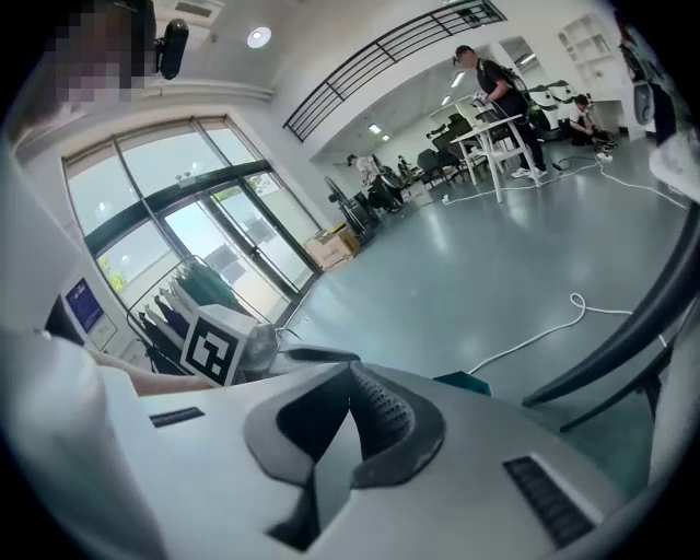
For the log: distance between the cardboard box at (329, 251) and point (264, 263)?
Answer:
1.12 meters
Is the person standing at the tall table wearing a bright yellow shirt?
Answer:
No, the shirt on the person standing at the tall table is black.
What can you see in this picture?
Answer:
A fisheye view past a gripper's dark jaws shows a bright, white-walled room with a grey-green floor, glass doors, a rack of clothes, boxes, and several people working in the background.
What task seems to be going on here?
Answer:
It isn't clear, as the gripper's jaws aren't visibly holding anything, though it may be getting ready to handle the clothes on the rack.
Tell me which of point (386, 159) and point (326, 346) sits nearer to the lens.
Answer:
point (326, 346)
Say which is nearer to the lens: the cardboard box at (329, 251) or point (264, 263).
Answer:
point (264, 263)
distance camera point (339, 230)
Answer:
3.13 meters
